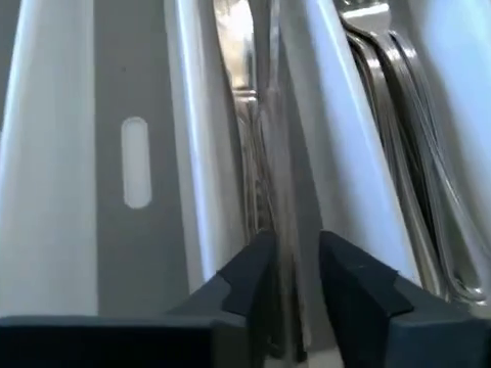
Aiming the end effector at the knife located at <246, 113> requires, in the camera image, a move up.
The distance from the camera to the knife located at <246, 113> is 13.6cm.
The knife located at <246, 113> lies to the gripper's left.
